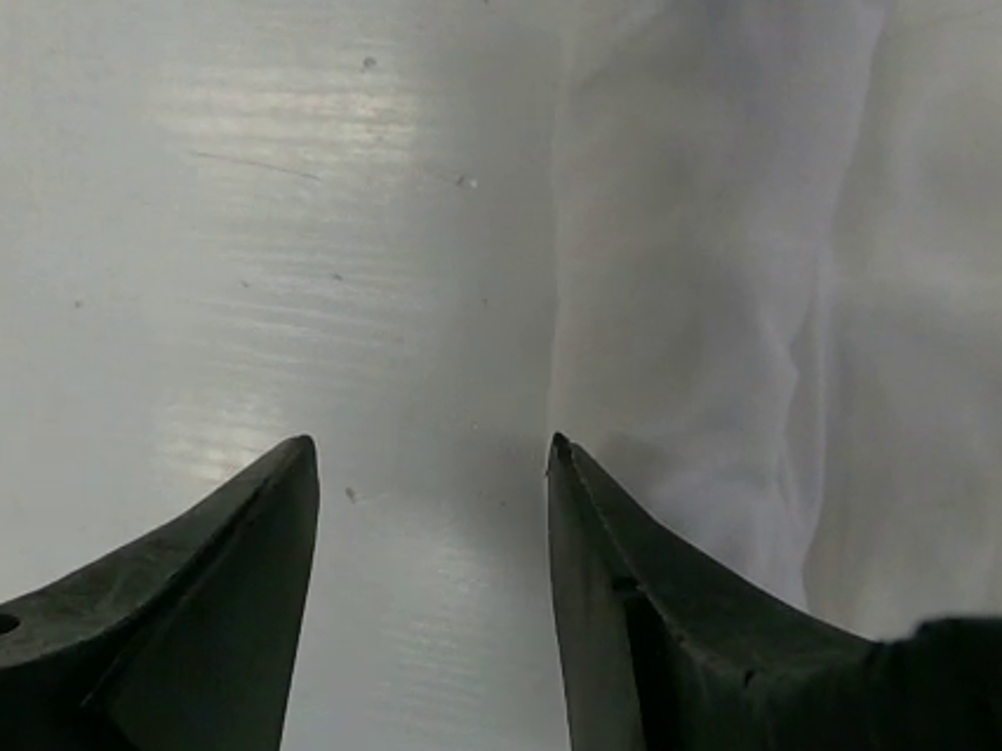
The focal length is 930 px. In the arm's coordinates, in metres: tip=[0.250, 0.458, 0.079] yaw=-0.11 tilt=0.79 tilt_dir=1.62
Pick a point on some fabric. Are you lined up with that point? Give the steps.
Fabric: at (873, 165)
Where the gripper would land if it went straight down: (485, 405)
Error right in the picture ≈ 0.083 m
Error up in the picture ≈ 0.053 m
Picture right, in the arm's axes = (cos(yaw), sin(yaw)) = (cos(-0.11), sin(-0.11)) = (0.994, -0.110)
Picture up, in the arm's axes = (-sin(yaw), cos(yaw)) = (0.110, 0.994)
Move = error right * picture right + error up * picture up = 0.083 * (0.994, -0.110) + 0.053 * (0.110, 0.994) = (0.088, 0.044) m
New position = tip + move = (0.250, 0.458) + (0.088, 0.044) = (0.338, 0.502) m
Distance to move = sqrt(0.088^2 + 0.044^2) = 0.098 m
Lined up (within 0.02 m)? 0.098 >= 0.02, so no
